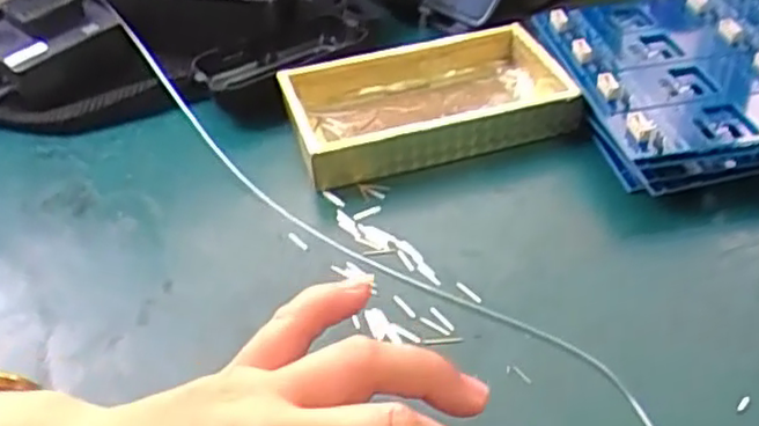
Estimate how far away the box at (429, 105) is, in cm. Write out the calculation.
Edge pixels: (296, 138), (570, 76)
Real span ≈ 16.1 cm
Span in the image = √((570 − 296)² + (138 − 76)²) = 281 px
Focal length ≈ 770 px
Distance from the camera = focal length × real span / span in the image = 770 × 16.1 / 281 = 44.1 cm
